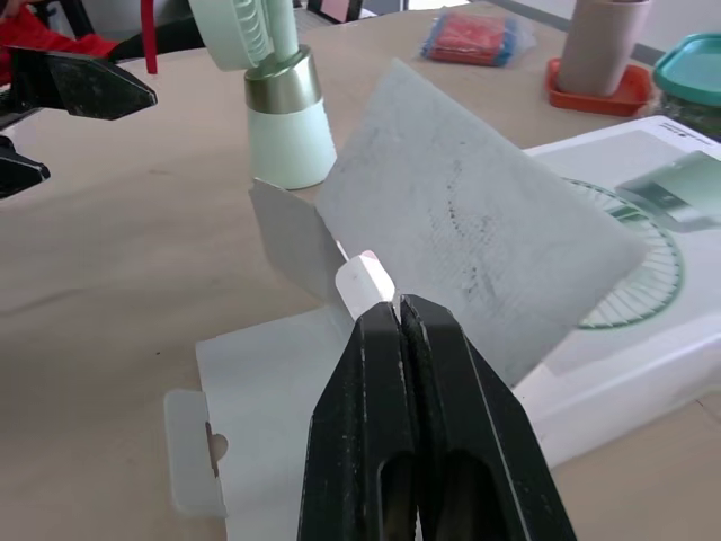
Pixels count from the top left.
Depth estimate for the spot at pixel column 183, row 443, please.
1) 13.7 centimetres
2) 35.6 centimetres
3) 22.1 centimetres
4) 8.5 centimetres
3

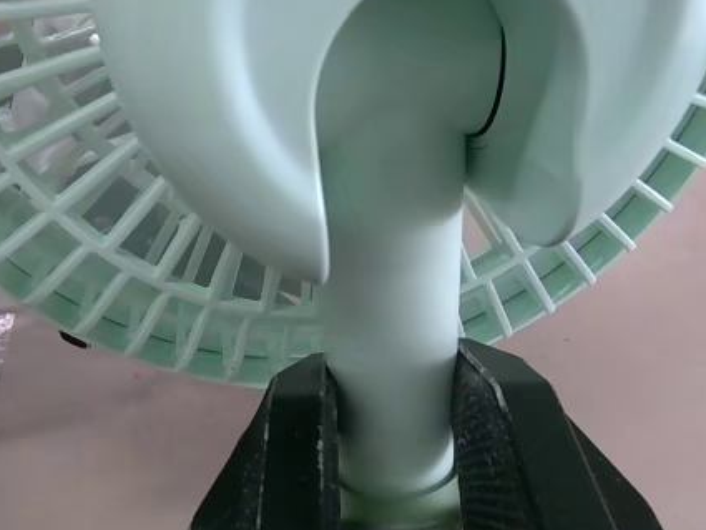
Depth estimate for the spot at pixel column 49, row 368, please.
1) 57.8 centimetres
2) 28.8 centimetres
2

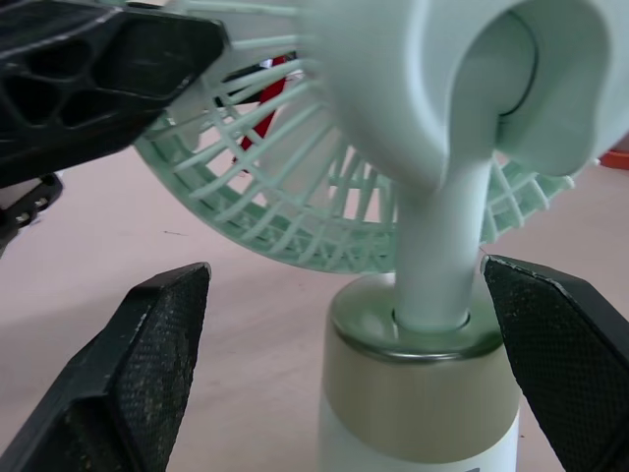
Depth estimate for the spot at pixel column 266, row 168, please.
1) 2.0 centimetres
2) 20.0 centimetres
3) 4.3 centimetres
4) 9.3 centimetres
4

